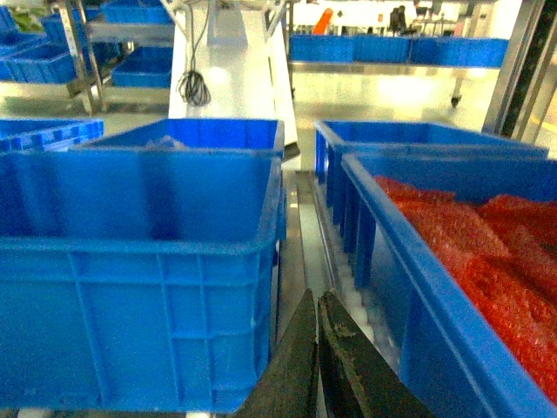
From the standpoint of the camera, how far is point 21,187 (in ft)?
1.81

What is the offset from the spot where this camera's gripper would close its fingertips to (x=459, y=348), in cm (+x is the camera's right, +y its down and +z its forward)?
(7.8, 4.3, 7.3)

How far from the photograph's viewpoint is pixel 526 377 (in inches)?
5.94

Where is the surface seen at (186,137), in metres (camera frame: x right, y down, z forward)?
(-0.283, -0.230, 1.007)

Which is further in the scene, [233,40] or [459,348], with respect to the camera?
[233,40]

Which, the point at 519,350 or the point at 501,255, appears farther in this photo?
the point at 501,255

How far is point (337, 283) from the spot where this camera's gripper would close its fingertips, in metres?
0.39

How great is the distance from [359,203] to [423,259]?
21.3 centimetres

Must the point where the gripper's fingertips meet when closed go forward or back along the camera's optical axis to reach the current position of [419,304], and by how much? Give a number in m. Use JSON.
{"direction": "forward", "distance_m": 0.141}

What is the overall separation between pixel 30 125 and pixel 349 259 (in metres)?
1.01

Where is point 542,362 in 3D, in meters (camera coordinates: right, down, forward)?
(0.167, 0.095, 0.226)

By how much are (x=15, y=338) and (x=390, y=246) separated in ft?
1.01

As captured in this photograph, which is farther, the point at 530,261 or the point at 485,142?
the point at 485,142

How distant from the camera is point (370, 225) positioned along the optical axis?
40.0cm

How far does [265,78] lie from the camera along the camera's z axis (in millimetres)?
1338

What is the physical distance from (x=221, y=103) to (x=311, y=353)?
53.87 inches

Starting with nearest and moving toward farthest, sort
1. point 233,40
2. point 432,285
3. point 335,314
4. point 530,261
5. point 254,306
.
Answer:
point 335,314 → point 432,285 → point 254,306 → point 530,261 → point 233,40

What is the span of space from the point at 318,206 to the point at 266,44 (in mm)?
848

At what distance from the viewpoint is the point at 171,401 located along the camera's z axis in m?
0.29

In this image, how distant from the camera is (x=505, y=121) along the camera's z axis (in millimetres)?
798

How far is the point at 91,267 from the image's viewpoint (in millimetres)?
246

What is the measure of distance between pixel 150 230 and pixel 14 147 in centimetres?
35.2

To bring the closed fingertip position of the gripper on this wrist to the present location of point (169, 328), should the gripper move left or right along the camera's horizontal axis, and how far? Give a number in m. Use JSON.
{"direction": "left", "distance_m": 0.096}

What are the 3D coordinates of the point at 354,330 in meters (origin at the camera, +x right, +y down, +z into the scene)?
(0.016, 0.026, 0.079)

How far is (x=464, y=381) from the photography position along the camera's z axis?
18.4 centimetres

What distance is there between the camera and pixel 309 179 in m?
0.94

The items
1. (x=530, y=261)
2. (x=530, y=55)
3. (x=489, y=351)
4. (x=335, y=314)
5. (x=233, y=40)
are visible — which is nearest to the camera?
(x=335, y=314)
